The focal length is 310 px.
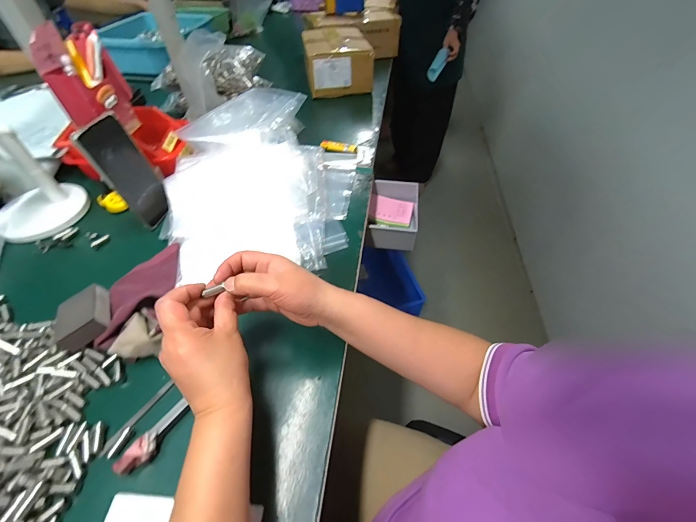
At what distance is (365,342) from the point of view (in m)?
0.339

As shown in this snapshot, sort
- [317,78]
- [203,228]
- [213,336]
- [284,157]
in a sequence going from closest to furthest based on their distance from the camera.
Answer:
[213,336]
[203,228]
[284,157]
[317,78]

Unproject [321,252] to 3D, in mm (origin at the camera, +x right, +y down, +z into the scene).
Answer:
(-40, -12, 467)

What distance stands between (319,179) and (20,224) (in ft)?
1.680

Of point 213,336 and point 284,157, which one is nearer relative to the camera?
point 213,336

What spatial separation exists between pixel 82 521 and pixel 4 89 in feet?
5.144

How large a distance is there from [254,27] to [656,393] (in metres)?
1.854

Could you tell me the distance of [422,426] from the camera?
1.925ft

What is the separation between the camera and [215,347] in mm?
272

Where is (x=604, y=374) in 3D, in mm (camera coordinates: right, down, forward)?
(203, 90, 248)

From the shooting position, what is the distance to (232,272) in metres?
0.330

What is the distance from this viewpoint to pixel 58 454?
310 mm

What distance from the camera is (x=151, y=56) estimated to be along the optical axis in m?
1.024

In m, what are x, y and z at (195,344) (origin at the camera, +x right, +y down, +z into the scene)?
(-0.128, 0.070, 0.263)

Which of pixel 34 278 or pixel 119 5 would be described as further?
pixel 119 5

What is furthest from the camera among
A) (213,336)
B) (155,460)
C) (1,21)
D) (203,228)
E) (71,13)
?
(71,13)

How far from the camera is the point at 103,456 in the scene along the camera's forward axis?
1.033 ft

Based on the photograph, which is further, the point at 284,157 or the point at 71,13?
the point at 71,13

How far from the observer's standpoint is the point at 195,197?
0.541 metres

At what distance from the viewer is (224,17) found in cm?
143.0

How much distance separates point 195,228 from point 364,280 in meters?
0.992

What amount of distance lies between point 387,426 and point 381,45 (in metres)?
1.306

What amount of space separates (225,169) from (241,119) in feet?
0.501
